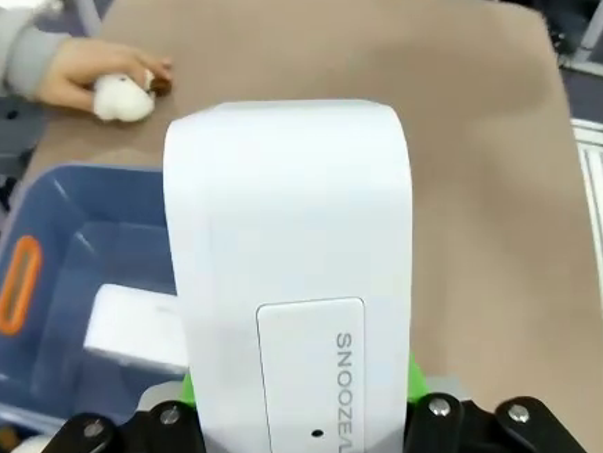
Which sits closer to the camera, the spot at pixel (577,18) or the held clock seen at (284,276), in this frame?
The held clock seen at (284,276).
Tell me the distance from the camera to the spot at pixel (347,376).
Roughly 3.8 inches.
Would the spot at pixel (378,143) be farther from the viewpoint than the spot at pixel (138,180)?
No.
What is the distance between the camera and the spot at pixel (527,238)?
Roughly 17.5 inches.
